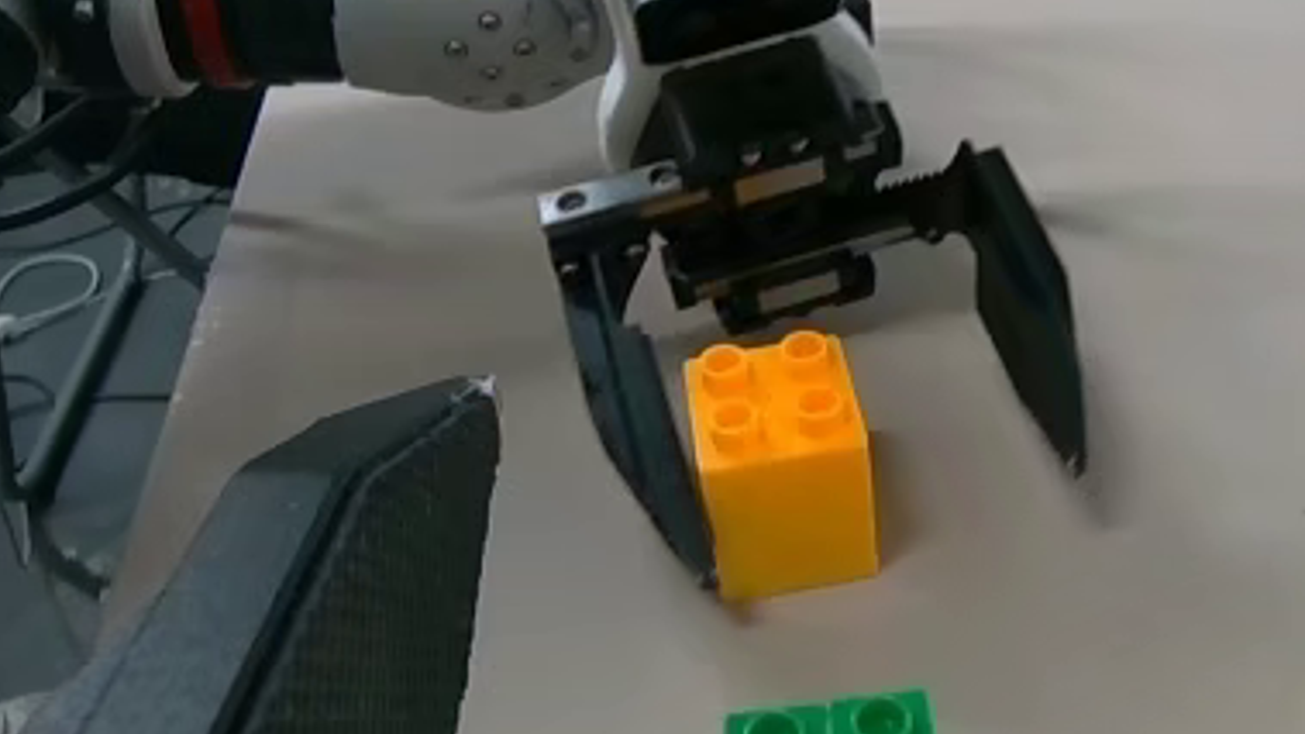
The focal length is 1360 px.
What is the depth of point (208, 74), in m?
0.34
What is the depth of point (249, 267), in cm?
37.7
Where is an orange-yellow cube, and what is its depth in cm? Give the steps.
Position in the image: (776, 425)
Edges: (765, 348), (804, 586)
Size in the image = sqrt((804 - 765)^2 + (586 - 348)^2) = 241 px
Actual size: about 4.9 cm
Depth = focal length * actual size / size in the image = 1360 * 4.9 / 241 = 27.7 cm
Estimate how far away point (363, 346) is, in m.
0.35
